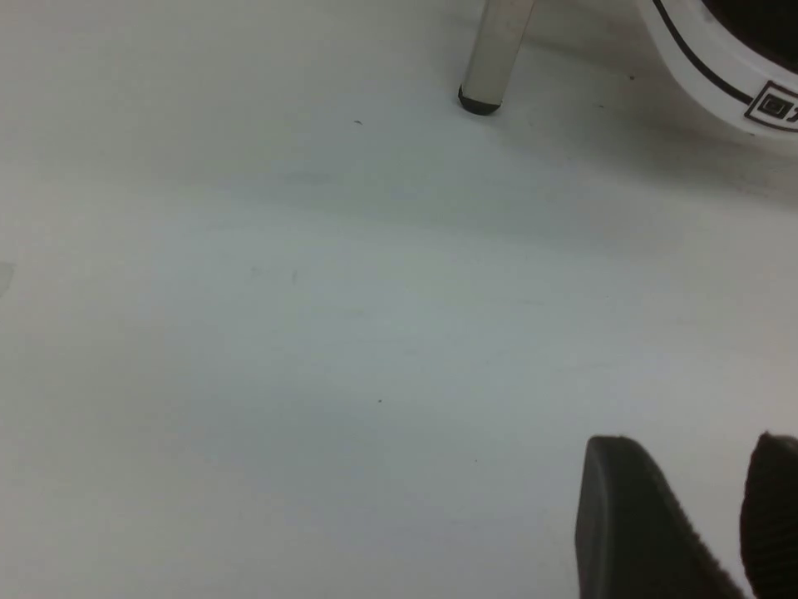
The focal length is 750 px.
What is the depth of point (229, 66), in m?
0.357
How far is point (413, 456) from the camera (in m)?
0.237
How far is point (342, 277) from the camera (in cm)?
28.2
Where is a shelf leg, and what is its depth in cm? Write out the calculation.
Position in the image: (491, 50)
Opposite edges: (473, 47), (514, 60)
Size in pixels = sqrt((514 - 473)^2 + (60 - 47)^2) = 43 px
True size: about 2.0 cm
Distance from the camera = focal length * true size / size in pixels = 750 * 2.0 / 43 = 34.9 cm
